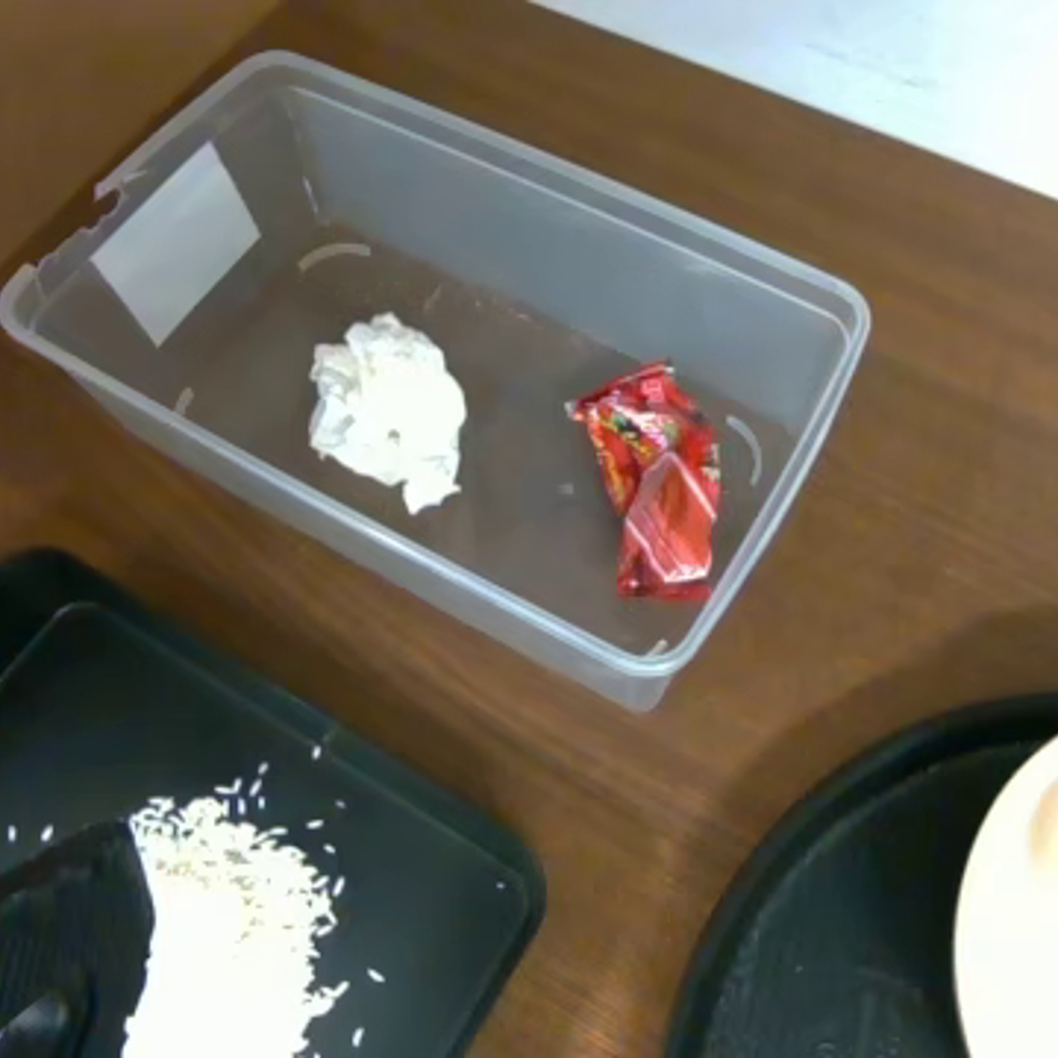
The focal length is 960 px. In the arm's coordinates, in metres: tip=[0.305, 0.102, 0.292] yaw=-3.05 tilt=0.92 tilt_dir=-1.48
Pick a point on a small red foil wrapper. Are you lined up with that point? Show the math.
Small red foil wrapper: pixel (653, 436)
Spot straight below the gripper: (616, 975)
Offset right in the picture ≈ 0.015 m
Offset up in the picture ≈ 0.219 m
Picture right, in the arm's axes = (cos(yaw), sin(yaw)) = (cos(-3.05), sin(-3.05)) = (-0.996, -0.091)
Picture up, in the arm's axes = (-sin(yaw), cos(yaw)) = (0.091, -0.996)
Move = offset right × picture right + offset up × picture up = 0.015 × (-0.996, -0.091) + 0.219 × (0.091, -0.996) = (0.005, -0.219) m
Goal = tip + move = (0.305, 0.102) + (0.005, -0.219) = (0.310, -0.117) m
Length of the move = √(0.005² + (-0.219)²) = 0.219 m
Lined up (within 0.02 m)? 0.219 ≥ 0.02, so no
